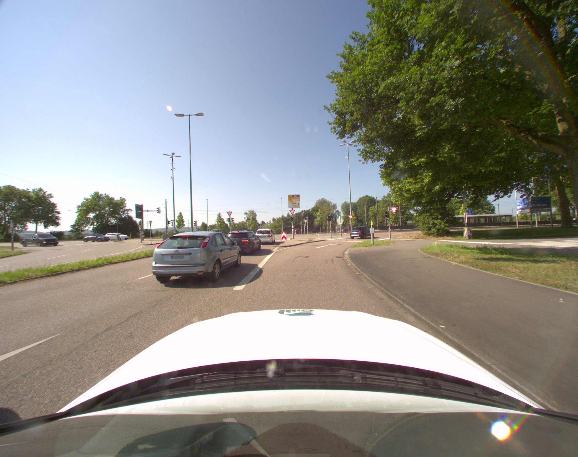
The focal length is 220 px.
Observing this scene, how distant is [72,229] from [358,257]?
90.7 m

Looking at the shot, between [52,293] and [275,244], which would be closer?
[52,293]

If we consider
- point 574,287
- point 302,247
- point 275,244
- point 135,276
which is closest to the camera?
point 574,287

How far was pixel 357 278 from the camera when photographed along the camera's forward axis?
6.40 meters

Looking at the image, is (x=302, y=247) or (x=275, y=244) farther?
(x=275, y=244)

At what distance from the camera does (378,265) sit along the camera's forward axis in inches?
300

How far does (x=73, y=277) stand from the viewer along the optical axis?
721 centimetres

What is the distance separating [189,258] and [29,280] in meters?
5.72

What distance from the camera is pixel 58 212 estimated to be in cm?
7041

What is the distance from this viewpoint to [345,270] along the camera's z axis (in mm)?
7606

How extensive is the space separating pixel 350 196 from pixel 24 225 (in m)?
98.9

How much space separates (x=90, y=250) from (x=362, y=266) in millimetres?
30046

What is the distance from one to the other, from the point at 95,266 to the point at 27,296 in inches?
175

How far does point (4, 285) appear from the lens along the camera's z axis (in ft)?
20.5

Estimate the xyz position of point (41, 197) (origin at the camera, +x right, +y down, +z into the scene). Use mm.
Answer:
(-77293, -9007, 66379)

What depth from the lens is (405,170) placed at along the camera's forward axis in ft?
34.8

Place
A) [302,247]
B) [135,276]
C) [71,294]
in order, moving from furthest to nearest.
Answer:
[302,247]
[135,276]
[71,294]

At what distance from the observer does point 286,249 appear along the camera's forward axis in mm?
16011

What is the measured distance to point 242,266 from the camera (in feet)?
29.6

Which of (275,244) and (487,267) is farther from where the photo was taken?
(275,244)

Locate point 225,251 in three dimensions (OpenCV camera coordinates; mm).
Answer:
(-2267, 805, 7240)

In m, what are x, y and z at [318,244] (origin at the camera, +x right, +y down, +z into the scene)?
(2.37, 1.58, 20.00)

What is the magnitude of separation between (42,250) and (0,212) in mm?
70071
